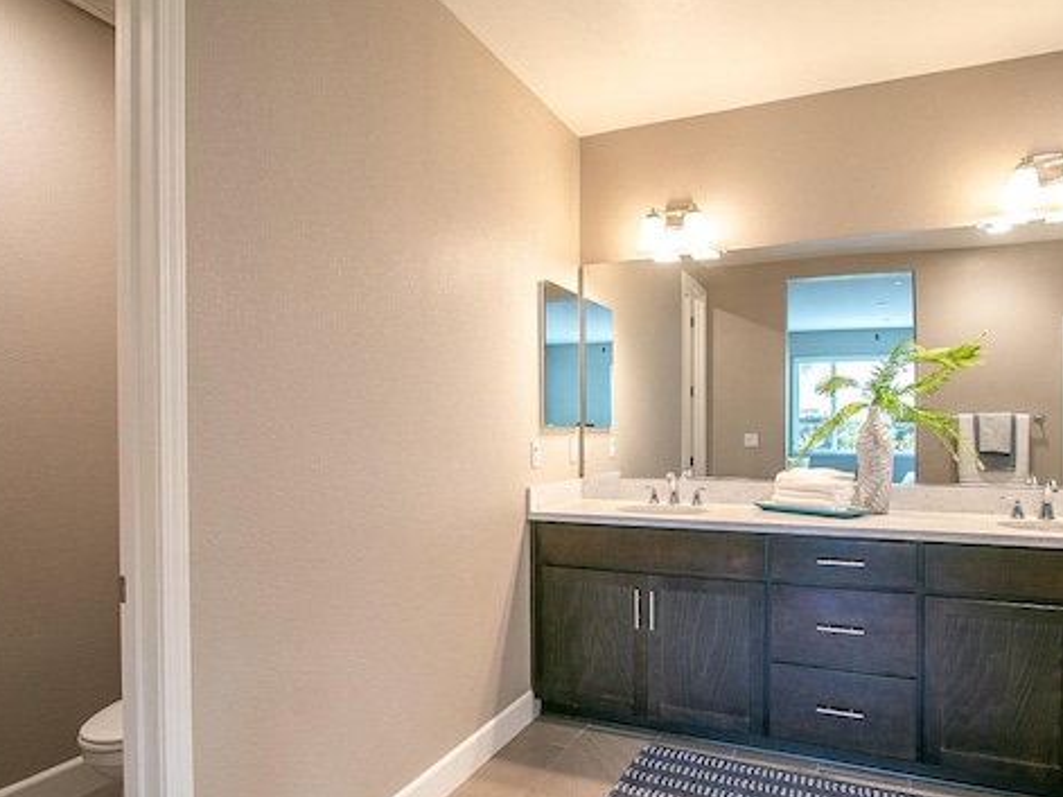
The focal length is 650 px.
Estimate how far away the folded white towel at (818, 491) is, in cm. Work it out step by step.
Edge pixels: (773, 482), (855, 493)
True size ≈ 32.9 cm
Size in the image = √((855 - 773)² + (493 - 482)²) = 83 px
Distance from the camera = focal length · true size / size in the image = 650 · 32.9 / 83 = 257.7 cm
